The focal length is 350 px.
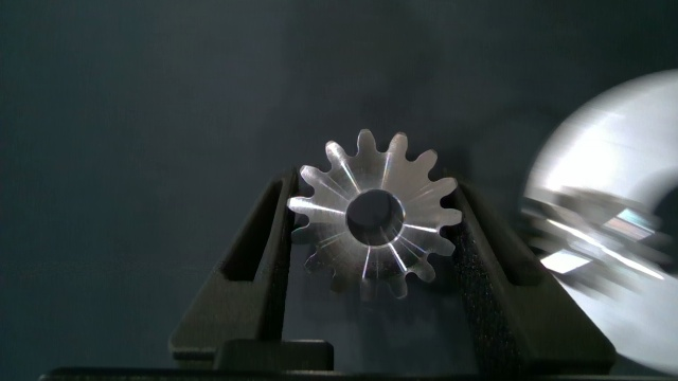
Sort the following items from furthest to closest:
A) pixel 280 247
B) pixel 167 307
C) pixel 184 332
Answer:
pixel 167 307 > pixel 280 247 > pixel 184 332

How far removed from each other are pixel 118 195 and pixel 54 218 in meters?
0.05

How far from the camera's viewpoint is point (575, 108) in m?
0.17

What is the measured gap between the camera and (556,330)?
0.07 metres

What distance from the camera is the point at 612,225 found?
0.460ft

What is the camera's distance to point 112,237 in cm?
20.6

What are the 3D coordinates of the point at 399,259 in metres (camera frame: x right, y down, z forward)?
(0.017, 0.020, 0.096)

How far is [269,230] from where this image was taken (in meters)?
0.09

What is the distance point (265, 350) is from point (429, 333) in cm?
15.4

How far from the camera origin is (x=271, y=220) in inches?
3.80

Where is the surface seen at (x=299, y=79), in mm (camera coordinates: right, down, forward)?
(-21, -60, 187)

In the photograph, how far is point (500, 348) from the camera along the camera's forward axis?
0.07m

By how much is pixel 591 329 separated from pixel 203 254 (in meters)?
0.18

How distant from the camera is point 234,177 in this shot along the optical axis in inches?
7.68

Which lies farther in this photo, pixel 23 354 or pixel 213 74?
pixel 23 354

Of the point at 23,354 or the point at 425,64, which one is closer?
the point at 425,64

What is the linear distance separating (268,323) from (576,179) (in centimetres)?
16.6
